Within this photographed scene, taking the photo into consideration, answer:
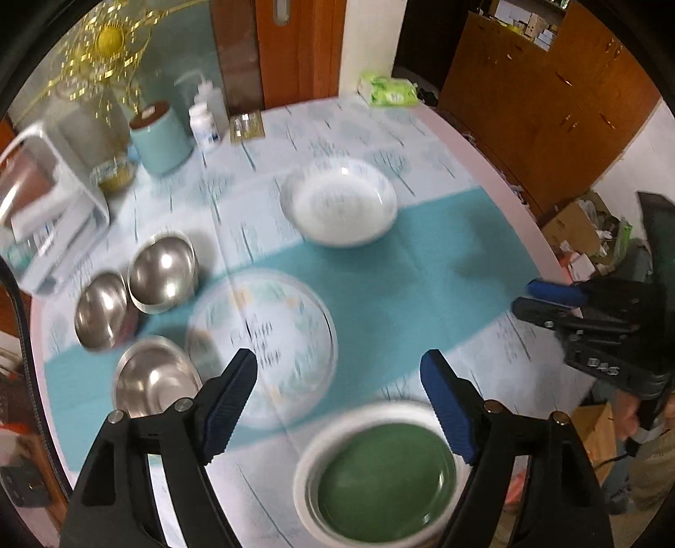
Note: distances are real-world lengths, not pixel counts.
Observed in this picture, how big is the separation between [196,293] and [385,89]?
0.609 m

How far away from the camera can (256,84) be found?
45.0 cm

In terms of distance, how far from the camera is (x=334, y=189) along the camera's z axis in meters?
0.408

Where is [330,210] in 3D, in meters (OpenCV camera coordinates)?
(-0.009, -0.116, 0.389)

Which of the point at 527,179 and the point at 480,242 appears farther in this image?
the point at 527,179

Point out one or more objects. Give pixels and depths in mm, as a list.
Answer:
- green plate (386, 485): 249 mm
- white plate (305, 491): 232 mm

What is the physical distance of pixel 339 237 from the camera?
0.368 m

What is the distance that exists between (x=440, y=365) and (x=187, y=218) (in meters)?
0.424

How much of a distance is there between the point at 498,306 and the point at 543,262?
0.586 ft

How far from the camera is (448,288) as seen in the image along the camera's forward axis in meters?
0.358

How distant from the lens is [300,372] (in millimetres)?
304

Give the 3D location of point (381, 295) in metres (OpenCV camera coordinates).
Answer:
(0.061, 0.013, 0.348)

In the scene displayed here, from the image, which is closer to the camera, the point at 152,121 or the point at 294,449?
the point at 294,449

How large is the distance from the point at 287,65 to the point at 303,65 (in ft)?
0.130

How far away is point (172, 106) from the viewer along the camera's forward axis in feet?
1.173

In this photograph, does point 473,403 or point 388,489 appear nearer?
point 473,403

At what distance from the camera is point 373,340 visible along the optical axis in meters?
0.325

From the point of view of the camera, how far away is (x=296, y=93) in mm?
500
